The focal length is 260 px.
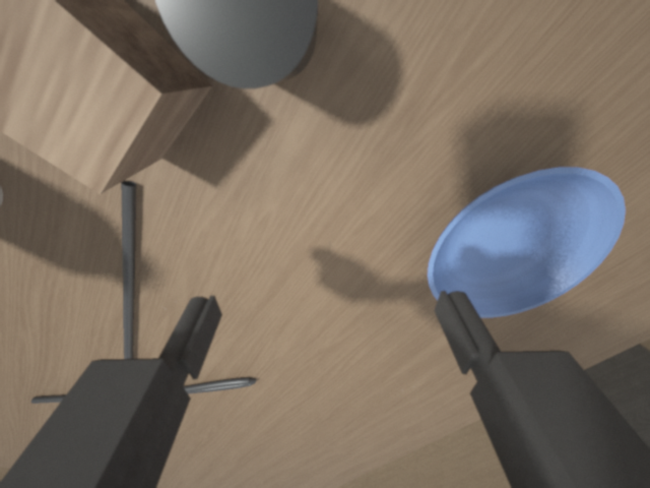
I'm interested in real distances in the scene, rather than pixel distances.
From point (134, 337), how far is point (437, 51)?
0.927 feet

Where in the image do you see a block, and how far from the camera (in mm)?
(92, 87), 77 mm

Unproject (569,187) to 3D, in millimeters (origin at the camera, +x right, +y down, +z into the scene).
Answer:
(130, -30, 137)

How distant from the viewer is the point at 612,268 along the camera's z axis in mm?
187

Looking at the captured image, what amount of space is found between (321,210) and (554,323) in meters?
0.23

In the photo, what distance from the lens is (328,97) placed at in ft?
0.40

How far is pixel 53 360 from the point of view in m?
0.23

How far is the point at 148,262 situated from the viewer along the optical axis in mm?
172

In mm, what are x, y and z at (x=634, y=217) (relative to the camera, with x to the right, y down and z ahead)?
(196, -17, 163)

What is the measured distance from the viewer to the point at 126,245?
15.6 centimetres

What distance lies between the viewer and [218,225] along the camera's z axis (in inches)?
6.19

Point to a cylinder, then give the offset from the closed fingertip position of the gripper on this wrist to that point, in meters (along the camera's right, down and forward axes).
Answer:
(244,38), offset (-0.020, -0.071, -0.034)

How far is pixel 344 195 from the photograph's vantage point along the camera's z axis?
14.9 centimetres

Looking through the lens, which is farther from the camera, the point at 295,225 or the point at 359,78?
the point at 295,225

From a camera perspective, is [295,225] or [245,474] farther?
[245,474]

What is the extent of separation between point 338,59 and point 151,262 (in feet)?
0.54

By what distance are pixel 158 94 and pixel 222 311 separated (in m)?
0.16

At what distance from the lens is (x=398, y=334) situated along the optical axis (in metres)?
0.22

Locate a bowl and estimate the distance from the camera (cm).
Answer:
(528, 240), 16.6 cm

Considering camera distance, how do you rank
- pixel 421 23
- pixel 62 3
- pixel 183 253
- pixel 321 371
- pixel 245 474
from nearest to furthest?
pixel 62 3 → pixel 421 23 → pixel 183 253 → pixel 321 371 → pixel 245 474
